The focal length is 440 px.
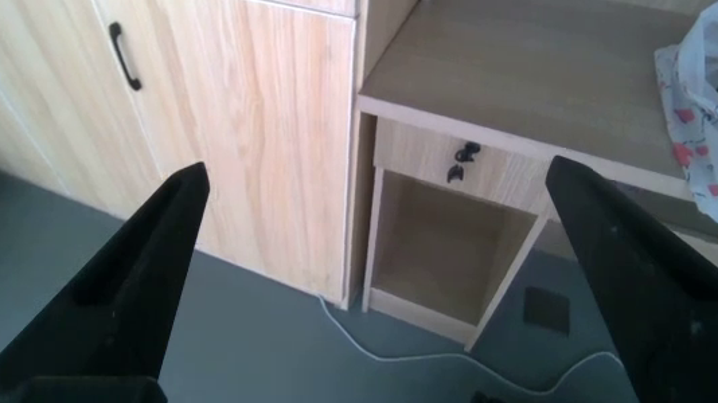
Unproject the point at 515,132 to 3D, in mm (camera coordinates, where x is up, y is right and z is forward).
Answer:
(85, 194, 553)

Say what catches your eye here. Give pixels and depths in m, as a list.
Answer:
- pale wooden cabinet doors (227, 92): 0.657 m

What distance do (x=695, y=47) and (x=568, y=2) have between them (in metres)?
0.26

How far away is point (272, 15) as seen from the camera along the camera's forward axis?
0.54 metres

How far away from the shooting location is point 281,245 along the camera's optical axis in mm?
919

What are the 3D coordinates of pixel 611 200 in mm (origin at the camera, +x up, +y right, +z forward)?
(0, 61, 109)

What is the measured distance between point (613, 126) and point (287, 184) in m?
0.50

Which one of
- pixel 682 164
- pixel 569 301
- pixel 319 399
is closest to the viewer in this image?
pixel 682 164

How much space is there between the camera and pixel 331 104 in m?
0.61

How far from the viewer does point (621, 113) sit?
588 mm

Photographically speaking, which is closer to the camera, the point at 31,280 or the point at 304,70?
the point at 304,70

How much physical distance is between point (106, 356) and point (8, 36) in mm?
959

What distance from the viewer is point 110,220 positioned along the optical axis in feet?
3.98

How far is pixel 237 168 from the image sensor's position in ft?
2.57

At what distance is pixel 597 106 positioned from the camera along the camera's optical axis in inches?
23.45

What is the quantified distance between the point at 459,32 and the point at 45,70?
0.75 m

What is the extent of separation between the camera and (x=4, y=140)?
3.467ft

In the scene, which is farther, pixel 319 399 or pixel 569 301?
pixel 569 301
